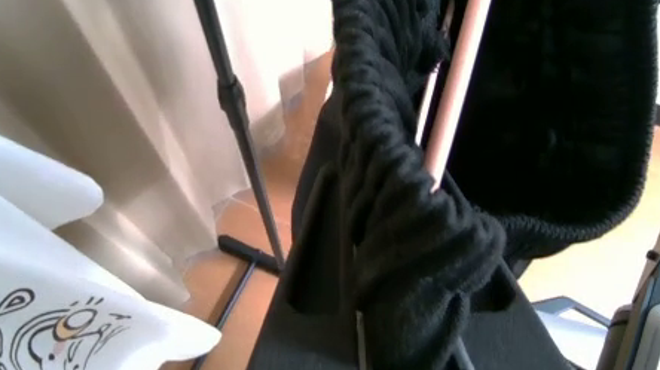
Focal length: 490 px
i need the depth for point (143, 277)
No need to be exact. about 101 centimeters
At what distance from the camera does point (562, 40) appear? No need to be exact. about 20 centimeters
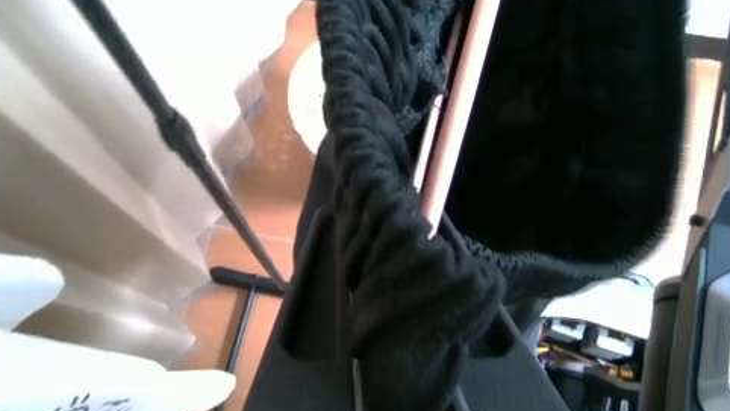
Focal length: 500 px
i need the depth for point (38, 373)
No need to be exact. about 44 centimeters
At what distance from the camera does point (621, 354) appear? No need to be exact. about 101 centimeters
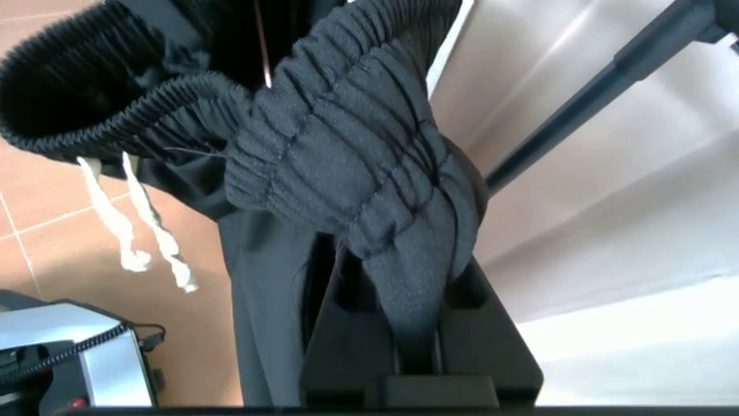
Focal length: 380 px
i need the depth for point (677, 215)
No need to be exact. about 43 centimeters
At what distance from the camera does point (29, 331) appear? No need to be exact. about 79 centimeters
